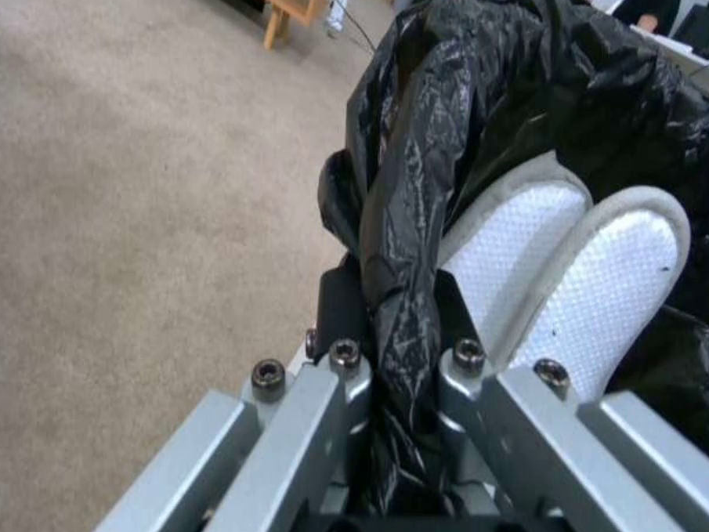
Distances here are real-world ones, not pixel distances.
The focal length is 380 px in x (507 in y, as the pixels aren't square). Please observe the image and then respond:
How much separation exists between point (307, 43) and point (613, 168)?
192.0cm

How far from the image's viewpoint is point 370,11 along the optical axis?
3142 millimetres

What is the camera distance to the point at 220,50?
1381mm

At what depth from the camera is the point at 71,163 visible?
0.752 meters

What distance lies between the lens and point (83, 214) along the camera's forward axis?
0.693 meters

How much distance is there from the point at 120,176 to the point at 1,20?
49.7 cm

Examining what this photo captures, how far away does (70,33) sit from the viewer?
1012 millimetres

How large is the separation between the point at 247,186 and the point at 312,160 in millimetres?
294

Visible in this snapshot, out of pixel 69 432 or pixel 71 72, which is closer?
pixel 69 432

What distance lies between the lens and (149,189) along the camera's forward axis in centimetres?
80.8

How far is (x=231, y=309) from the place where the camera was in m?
0.725

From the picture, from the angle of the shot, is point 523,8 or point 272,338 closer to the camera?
point 523,8

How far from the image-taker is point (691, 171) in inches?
7.33

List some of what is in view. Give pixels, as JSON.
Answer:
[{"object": "black liner", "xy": [409, 218]}]

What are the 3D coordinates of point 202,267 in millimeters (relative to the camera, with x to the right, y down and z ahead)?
(-302, 2, 750)

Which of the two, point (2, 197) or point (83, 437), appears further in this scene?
point (2, 197)

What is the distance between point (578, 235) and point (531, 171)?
0.106 ft

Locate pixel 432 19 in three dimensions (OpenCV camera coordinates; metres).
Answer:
(0.029, -0.068, 0.141)
